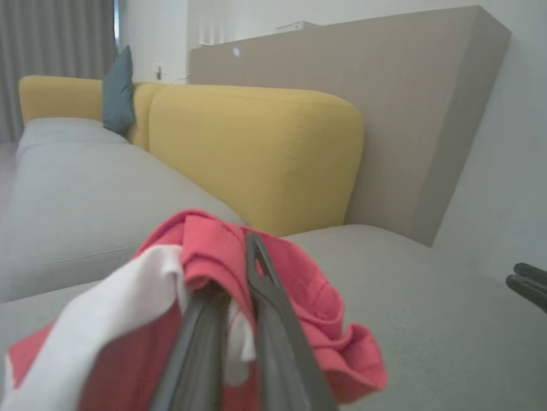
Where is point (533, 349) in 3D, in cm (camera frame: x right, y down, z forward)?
(36.6, 20.2, 40.9)

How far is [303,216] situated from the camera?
2.544 ft

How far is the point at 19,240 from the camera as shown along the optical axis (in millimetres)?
486

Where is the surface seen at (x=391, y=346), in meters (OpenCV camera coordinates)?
(0.145, 0.174, 0.353)

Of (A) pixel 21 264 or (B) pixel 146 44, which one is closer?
(A) pixel 21 264

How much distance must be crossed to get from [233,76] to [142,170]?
69.0 centimetres

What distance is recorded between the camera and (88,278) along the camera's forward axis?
1.596 ft

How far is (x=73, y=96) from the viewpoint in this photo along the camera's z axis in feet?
7.191

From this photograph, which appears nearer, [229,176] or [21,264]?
[21,264]

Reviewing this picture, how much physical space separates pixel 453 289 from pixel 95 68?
3786mm

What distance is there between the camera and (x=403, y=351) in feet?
1.147

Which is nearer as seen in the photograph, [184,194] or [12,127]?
[184,194]

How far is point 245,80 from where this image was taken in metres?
1.290

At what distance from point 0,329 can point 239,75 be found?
131.6 cm

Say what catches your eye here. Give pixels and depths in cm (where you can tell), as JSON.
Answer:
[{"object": "garment", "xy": [305, 274]}, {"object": "yellow backrest", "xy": [260, 149], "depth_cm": 75.6}, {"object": "seat cushion", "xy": [442, 319], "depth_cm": 42.4}]

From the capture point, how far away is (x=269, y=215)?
0.764 metres

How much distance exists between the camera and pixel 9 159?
2.048m

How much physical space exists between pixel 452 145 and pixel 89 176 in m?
1.050
